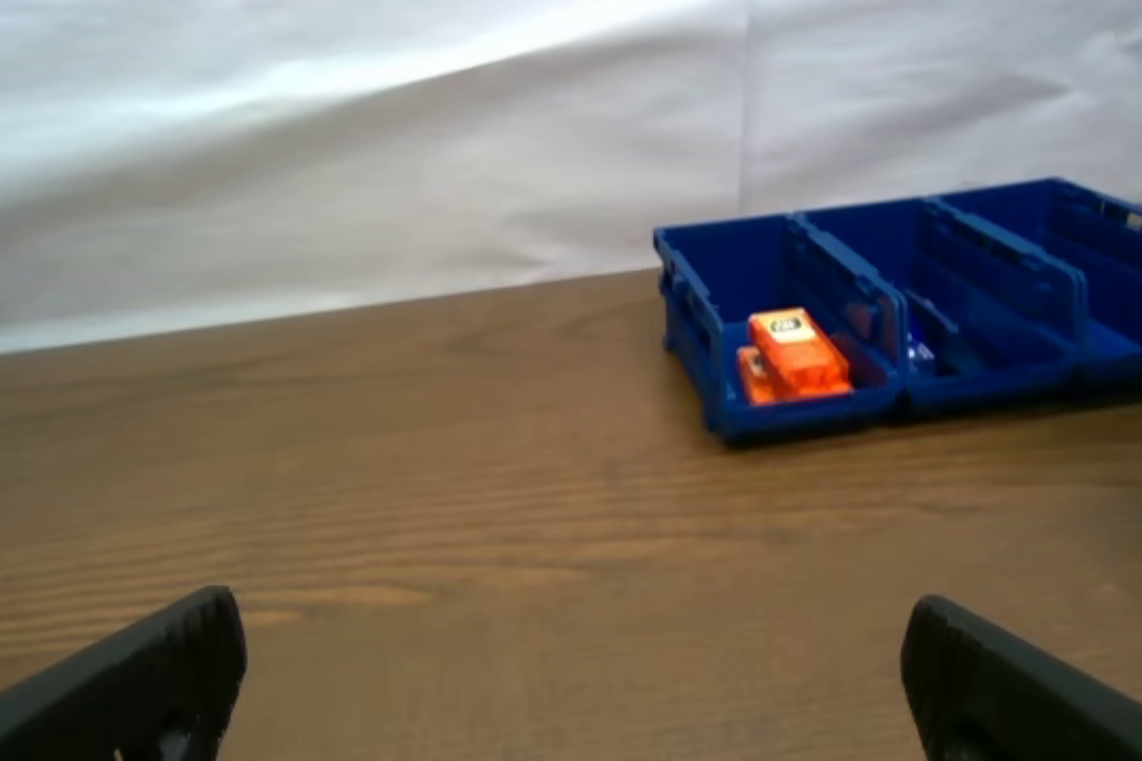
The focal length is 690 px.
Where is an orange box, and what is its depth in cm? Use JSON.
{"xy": [806, 362], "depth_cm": 38.3}
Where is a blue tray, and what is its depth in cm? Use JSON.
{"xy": [1054, 288], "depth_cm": 37.0}
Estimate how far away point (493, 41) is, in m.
0.518
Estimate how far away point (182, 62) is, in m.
0.514
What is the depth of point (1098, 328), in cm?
44.6
